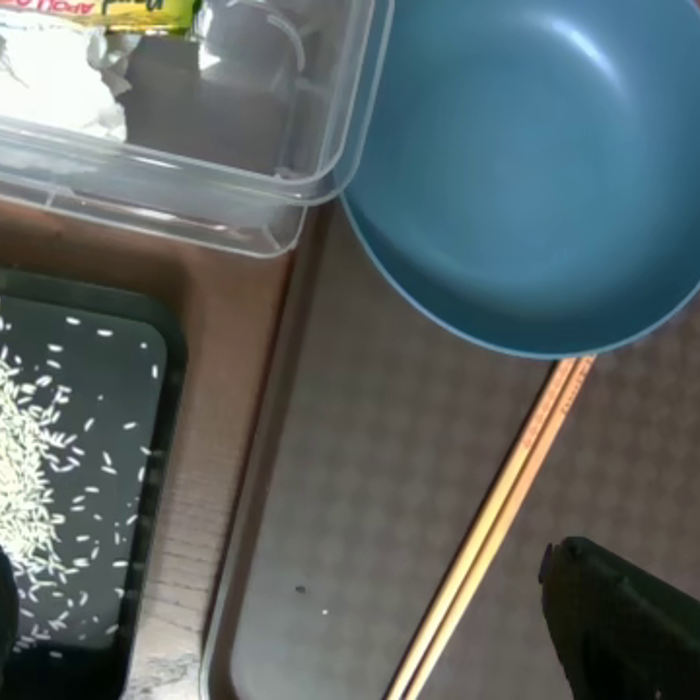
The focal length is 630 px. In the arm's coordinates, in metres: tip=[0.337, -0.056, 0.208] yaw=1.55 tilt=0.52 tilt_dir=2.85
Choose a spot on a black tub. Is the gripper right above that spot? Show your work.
Black tub: pixel (115, 319)
Where the gripper would land: (203, 439)
Offset right in the image ≈ -0.043 m
Offset up in the image ≈ 0.058 m
Image right, in the arm's axes = (cos(yaw), sin(yaw)) = (cos(1.55), sin(1.55)) = (0.021, 1.000)
Image up, in the arm's axes = (-sin(yaw), cos(yaw)) = (-1.000, 0.021)
Move = offset right × image right + offset up × image up = -0.043 × (0.021, 1.000) + 0.058 × (-1.000, 0.021) = (-0.059, -0.042) m
Target = tip + move = (0.337, -0.056) + (-0.059, -0.042) = (0.278, -0.098) m
Distance to move = √((-0.059)² + (-0.042)²) = 0.072 m
Lined up (within 0.02 m)? 0.072 ≥ 0.02, so no
